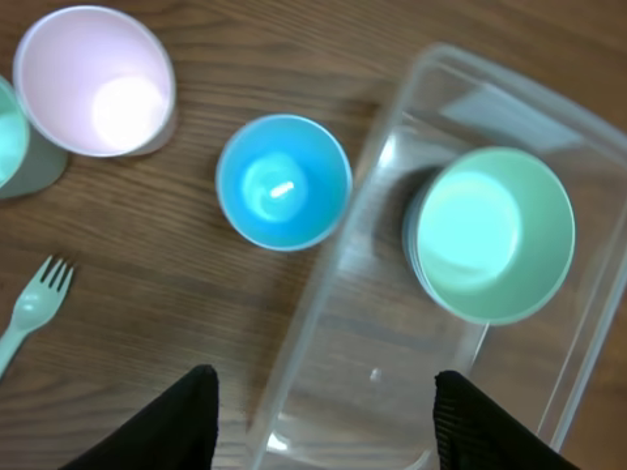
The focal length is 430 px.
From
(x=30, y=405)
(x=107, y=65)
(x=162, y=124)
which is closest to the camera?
(x=162, y=124)

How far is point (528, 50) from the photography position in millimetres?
349

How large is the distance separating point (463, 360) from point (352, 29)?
287 mm

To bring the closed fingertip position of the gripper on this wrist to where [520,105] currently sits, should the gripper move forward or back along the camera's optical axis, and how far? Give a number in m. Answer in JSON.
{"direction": "forward", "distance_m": 0.160}

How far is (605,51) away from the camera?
36.1 centimetres

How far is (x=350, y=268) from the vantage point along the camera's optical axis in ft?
1.11

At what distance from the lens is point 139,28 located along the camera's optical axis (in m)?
0.23

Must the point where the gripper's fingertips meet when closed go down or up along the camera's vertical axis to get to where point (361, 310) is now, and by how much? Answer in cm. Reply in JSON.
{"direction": "down", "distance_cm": 2.7}

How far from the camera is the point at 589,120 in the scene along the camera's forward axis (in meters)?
0.25

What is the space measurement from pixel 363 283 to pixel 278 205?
96mm

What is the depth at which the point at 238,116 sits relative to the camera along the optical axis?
31.8cm

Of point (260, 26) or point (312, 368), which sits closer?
point (260, 26)

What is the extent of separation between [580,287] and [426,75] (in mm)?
257

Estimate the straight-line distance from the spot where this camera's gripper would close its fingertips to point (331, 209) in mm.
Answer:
170

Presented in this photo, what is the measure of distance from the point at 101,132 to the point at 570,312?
1.349 ft

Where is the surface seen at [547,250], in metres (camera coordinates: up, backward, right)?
(-0.011, -0.310, 0.176)

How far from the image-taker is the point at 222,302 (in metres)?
0.33

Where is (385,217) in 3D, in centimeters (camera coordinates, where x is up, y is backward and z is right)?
(1.4, -34.0, 5.9)

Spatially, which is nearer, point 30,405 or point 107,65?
point 107,65

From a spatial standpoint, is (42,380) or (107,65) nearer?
(107,65)

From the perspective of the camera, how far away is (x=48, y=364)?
30.9 cm

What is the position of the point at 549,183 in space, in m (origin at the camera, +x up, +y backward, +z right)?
(0.037, -0.296, 0.169)

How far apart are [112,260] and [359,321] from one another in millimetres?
192

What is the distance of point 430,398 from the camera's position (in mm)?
356

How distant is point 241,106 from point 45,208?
15.5 centimetres

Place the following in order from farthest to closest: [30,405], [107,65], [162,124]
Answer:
1. [30,405]
2. [107,65]
3. [162,124]

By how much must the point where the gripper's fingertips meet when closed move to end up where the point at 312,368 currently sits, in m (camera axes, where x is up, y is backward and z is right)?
(-0.073, -0.244, -0.003)
